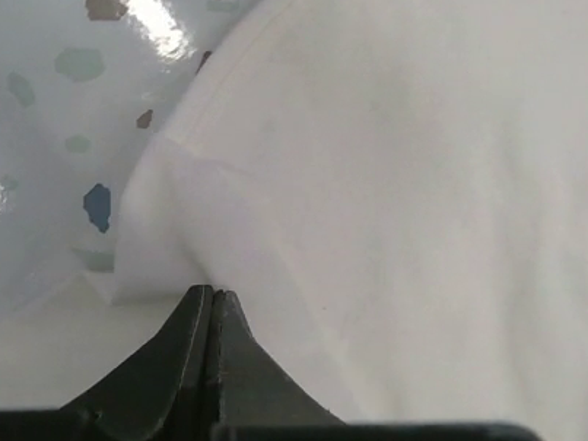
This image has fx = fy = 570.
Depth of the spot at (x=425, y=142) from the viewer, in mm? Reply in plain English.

The spot at (x=425, y=142) appears at a camera distance of 210 mm.

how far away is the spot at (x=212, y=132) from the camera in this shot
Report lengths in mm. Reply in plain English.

The spot at (x=212, y=132) is at a depth of 188 mm.

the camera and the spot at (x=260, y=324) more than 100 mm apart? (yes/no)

Yes.

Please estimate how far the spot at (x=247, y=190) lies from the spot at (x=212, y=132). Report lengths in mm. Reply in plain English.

A string stretched from the spot at (x=247, y=190) to the spot at (x=212, y=132) would measure 23 mm.

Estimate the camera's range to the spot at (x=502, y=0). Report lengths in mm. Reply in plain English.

The spot at (x=502, y=0) is at a depth of 211 mm.

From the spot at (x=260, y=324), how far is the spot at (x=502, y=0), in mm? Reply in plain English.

The spot at (x=260, y=324) and the spot at (x=502, y=0) are 146 mm apart.

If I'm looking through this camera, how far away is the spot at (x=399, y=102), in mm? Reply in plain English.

The distance from the camera to the spot at (x=399, y=102) is 205 mm.

